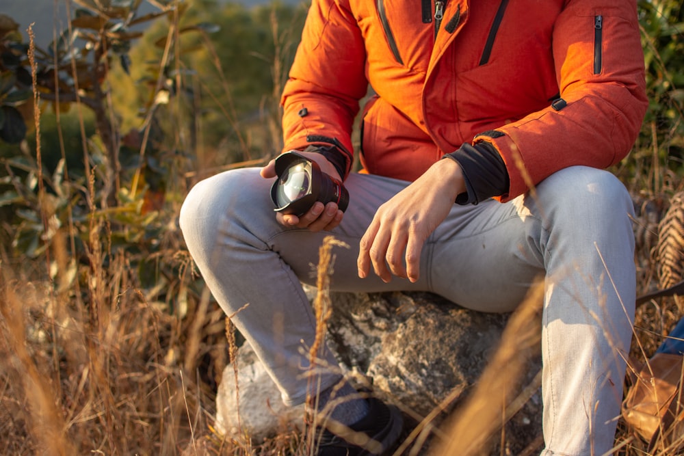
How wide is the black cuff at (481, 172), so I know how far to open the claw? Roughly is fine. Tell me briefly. 0.1 m or so.
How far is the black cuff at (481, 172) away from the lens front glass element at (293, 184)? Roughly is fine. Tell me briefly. Estimated: 0.4 m.
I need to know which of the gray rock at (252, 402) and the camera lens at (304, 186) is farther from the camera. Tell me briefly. The gray rock is the more distant one.
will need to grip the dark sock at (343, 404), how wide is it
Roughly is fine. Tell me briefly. I'd say 0.1 m.
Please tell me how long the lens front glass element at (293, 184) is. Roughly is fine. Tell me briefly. Around 0.1 m, longest side.
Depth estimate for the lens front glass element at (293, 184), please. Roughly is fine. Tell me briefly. Somewhere near 2.0 m.
